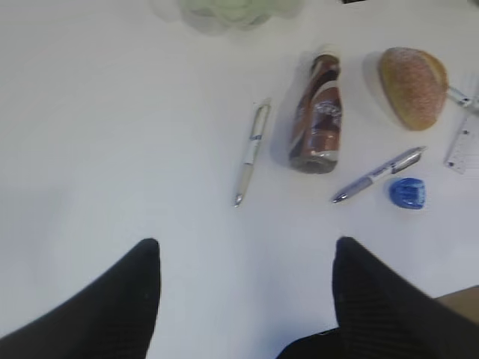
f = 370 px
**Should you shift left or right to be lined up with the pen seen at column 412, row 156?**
right

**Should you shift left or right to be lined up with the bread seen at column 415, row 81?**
right

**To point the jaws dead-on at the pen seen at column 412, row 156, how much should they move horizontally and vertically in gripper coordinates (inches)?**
8.5 inches to the right; 3.4 inches down

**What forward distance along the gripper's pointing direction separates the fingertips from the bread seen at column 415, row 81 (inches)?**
14.0 inches

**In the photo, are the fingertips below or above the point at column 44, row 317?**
above

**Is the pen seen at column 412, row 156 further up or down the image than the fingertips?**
up

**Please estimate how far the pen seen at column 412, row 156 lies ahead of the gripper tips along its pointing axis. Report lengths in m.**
0.350 metres

